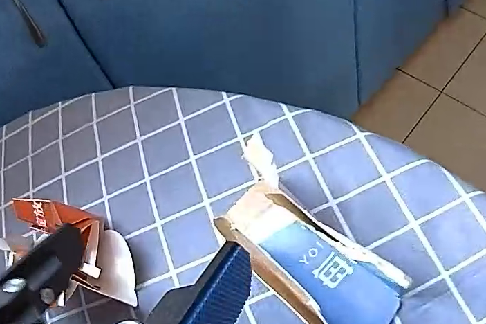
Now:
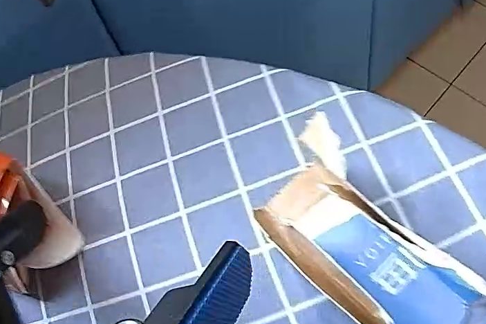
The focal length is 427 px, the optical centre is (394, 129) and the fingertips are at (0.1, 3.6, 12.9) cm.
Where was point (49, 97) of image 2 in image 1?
[45, 130]
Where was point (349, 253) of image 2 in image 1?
[293, 253]
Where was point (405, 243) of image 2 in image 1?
[334, 243]
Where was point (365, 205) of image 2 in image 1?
[299, 212]
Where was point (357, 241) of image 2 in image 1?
[301, 243]
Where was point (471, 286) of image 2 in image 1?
[391, 279]
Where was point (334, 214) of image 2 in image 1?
[278, 220]
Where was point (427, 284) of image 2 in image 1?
[361, 279]
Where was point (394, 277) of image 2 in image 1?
[333, 273]
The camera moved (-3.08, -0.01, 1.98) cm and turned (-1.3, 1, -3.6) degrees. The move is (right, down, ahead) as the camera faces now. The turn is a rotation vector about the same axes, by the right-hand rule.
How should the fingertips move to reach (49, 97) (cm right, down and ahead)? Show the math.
Same point in image 1: (45, 130)
Lens distortion: too large to triangulate
Depth by eye ≈ 16.9 cm
Right of the camera ≈ -18.1 cm
Down from the camera ≈ -1.6 cm
Offset = (right, down, depth) - fingertips = (-18.1, -1.6, 16.9) - (0.1, 3.6, 12.9) = (-18.2, -5.2, 4.0) cm
Between the fingers? no
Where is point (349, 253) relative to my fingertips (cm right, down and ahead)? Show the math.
Same point in image 1: (293, 253)
Lens distortion: too large to triangulate
Depth by eye ≈ 12.7 cm
Right of the camera = (x - centre x) · depth / focal length = (349 - 394) · 12.7 / 427 = -1.3 cm
Down from the camera = (y - centre y) · depth / focal length = (253 - 129) · 12.7 / 427 = 3.7 cm
Offset = (right, down, depth) - fingertips = (-1.3, 3.7, 12.7) - (0.1, 3.6, 12.9) = (-1.4, 0.1, -0.2) cm
Between the fingers? yes
